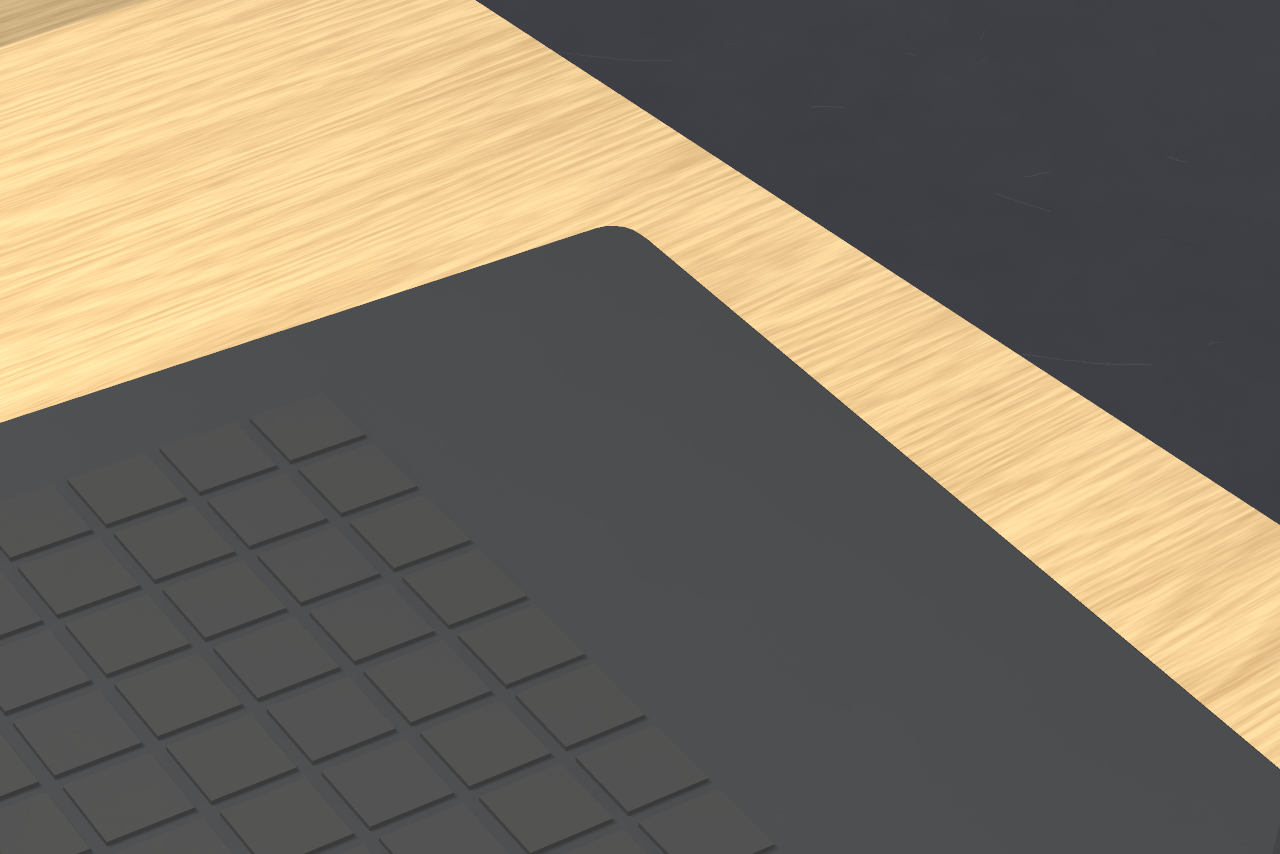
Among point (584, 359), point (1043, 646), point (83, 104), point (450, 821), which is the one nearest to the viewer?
point (450, 821)

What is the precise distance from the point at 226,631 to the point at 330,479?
0.155ft

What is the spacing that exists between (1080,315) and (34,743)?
130.6cm

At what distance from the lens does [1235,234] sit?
6.274ft

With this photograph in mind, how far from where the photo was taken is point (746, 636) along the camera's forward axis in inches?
24.22

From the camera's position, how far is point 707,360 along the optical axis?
0.684m

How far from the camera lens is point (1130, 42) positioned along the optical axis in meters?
2.082

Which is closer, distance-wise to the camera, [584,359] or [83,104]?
[584,359]

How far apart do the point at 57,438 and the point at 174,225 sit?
9.9cm

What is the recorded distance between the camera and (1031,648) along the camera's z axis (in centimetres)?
61.5

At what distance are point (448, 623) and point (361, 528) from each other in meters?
0.032

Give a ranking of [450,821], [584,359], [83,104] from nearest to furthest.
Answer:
1. [450,821]
2. [584,359]
3. [83,104]

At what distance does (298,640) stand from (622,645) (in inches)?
2.22

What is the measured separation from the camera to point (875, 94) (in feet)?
6.635

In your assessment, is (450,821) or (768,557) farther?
(768,557)

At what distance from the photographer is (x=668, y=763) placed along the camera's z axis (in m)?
0.585

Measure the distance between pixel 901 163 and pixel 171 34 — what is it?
1180 mm

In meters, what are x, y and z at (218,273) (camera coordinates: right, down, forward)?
(-0.088, -0.032, 0.729)

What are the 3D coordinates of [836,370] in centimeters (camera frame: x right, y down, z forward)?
(4.0, -1.1, 70.8)

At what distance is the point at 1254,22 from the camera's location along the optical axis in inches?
82.98

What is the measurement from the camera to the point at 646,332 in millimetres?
691

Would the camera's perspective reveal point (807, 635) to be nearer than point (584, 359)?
Yes

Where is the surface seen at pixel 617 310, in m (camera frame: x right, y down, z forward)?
(-0.004, -0.023, 0.697)
